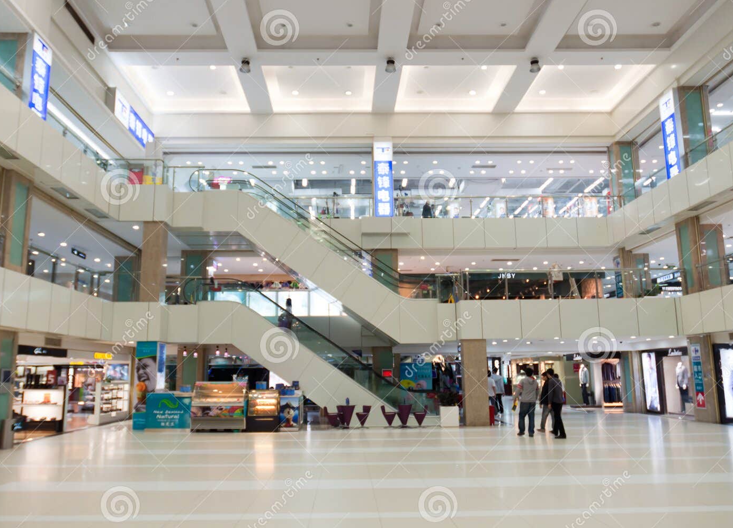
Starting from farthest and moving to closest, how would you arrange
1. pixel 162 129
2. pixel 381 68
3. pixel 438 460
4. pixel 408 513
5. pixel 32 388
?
pixel 162 129, pixel 381 68, pixel 32 388, pixel 438 460, pixel 408 513

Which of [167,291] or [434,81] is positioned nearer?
[167,291]

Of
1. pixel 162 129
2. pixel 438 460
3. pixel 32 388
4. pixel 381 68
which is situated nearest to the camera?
pixel 438 460

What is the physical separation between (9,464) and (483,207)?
16868 mm

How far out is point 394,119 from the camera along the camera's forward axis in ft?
74.1

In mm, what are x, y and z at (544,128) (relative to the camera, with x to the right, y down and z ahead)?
(7289, -5543, 22527)

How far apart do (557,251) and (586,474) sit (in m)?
15.2

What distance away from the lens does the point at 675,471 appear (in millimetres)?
7804

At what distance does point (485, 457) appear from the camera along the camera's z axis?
30.8 ft

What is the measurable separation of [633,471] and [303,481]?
4755 millimetres

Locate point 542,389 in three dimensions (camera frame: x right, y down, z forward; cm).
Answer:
(406, 291, 1251)

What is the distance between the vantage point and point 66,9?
1568 cm

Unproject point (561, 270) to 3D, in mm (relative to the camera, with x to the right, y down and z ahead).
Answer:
(5856, 206, 16411)

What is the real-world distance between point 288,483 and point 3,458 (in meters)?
6.52

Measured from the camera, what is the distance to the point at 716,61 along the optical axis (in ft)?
53.3

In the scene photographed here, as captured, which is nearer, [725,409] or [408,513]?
[408,513]

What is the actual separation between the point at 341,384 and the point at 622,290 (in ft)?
29.8

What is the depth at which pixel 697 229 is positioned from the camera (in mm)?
17069

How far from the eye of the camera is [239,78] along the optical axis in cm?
1942

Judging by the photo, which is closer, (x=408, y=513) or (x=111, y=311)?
(x=408, y=513)

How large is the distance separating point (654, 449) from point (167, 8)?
17.1m

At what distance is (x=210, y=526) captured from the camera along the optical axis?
518 cm

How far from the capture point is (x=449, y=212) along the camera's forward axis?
20.9 meters
